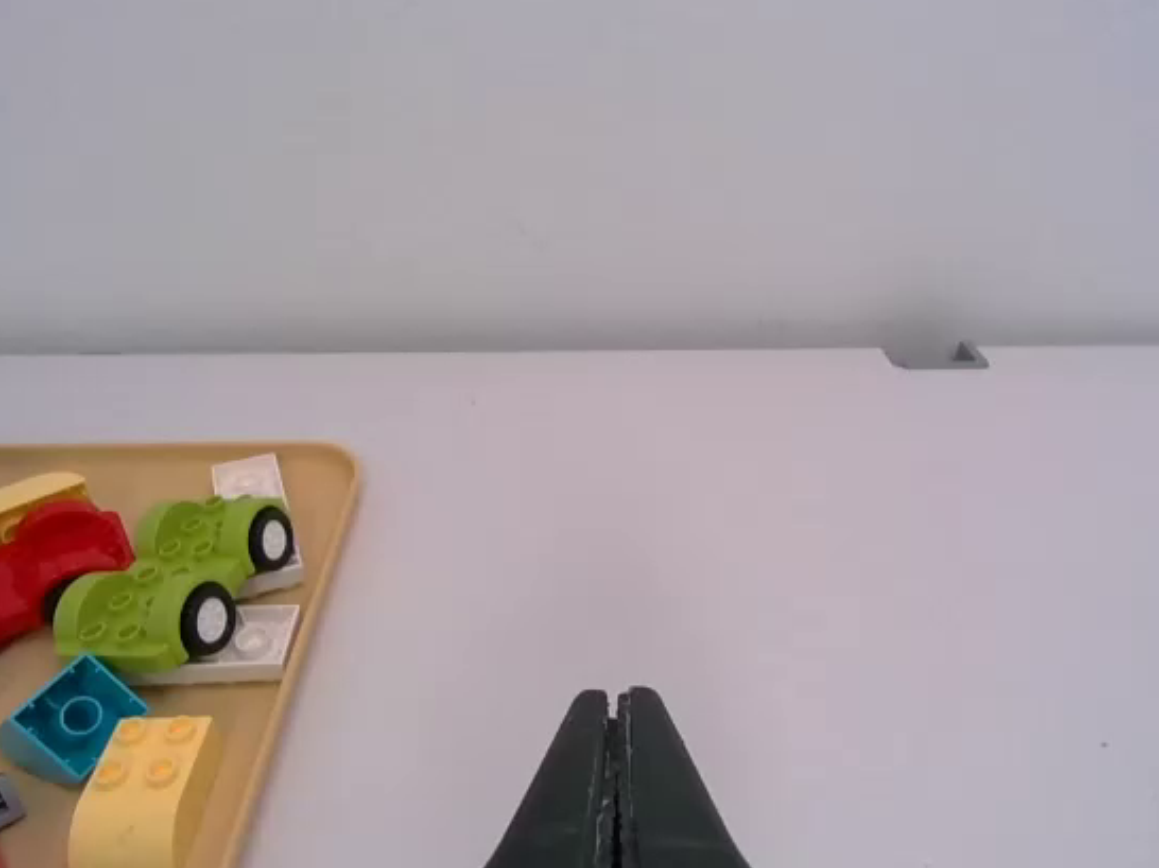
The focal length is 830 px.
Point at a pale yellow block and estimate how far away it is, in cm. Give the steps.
Pixel: (141, 801)
Edge pixels: (90, 779), (199, 820)
Size in pixels = sqrt((199 - 90)**2 + (820 - 779)**2) = 116 px
Actual size ~ 3.7 cm
Distance = focal length * actual size / size in pixels = 830 * 3.7 / 116 = 26.5 cm
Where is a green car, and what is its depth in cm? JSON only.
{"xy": [162, 593], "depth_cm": 30.8}
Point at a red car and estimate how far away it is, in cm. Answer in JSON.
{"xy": [3, 582], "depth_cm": 34.0}
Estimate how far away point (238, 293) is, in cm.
56.3
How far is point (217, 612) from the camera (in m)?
0.320
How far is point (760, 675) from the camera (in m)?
0.334
